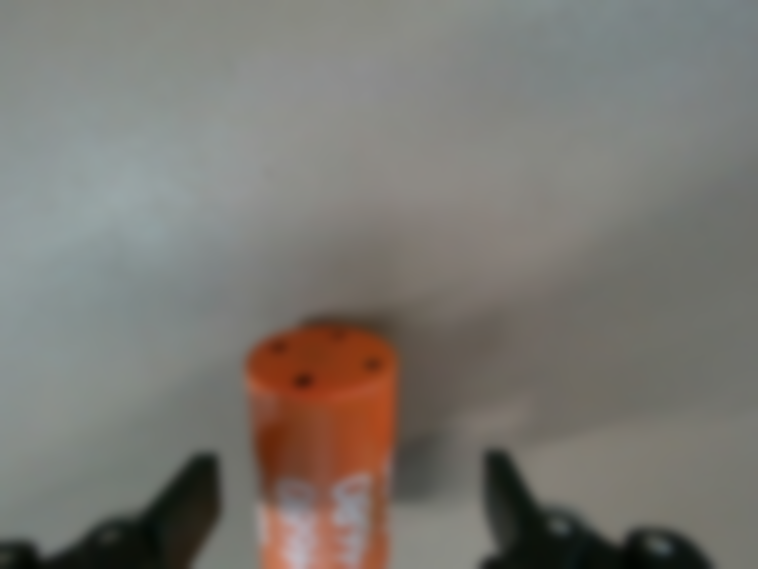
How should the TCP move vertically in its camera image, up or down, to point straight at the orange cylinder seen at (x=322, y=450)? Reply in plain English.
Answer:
Should be up.
